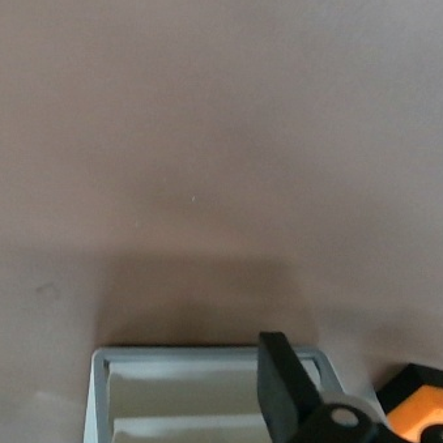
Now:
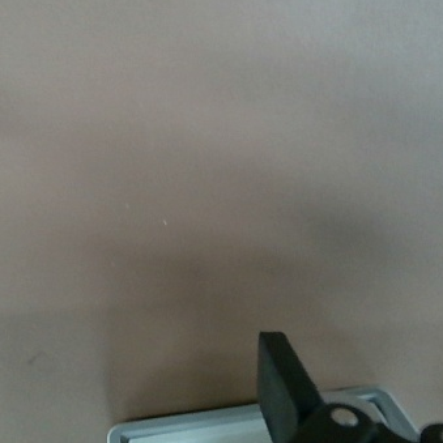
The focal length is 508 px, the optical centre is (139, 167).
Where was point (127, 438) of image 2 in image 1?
[109, 361]
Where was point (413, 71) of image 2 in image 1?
[442, 115]
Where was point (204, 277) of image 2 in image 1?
[210, 246]
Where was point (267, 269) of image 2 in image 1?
[264, 249]
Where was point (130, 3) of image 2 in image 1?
[224, 3]
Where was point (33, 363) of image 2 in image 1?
[39, 291]
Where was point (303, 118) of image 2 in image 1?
[339, 135]
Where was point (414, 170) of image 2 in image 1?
[411, 194]
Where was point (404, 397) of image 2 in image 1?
[334, 357]
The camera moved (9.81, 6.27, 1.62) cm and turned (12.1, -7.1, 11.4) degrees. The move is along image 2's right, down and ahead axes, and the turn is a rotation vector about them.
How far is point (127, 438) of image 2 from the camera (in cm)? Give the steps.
In image 1: (109, 361)
Lens distortion: small
Corrected for the turn = (109, 361) rotated by (-12.1, 7.1, -11.4) degrees = (227, 494)
Parallax in x = 227 - 127 = 100 px
Pixels from centre = 227 - 139 = 88 px
Depth = (focal length * move right - pixels from centre * move ahead) / parallax = (508 * 9.81 - 88 * 1.62) / 100 = (4983.48 - 142.56) / 100 = 4840.92 / 100 = 48.4 cm
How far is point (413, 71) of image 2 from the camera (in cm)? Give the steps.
In image 1: (442, 115)
Lens distortion: small
Corrected for the turn = (442, 115) rotated by (-12.1, 7.1, -11.4) degrees = (523, 152)
Parallax in x = 523 - 413 = 110 px
Pixels from centre = 523 - 139 = 384 px
Depth = (focal length * move right - pixels from centre * move ahead) / parallax = (508 * 9.81 - 384 * 1.62) / 110 = (4983.48 - 622.08) / 110 = 4361.4 / 110 = 39.6 cm
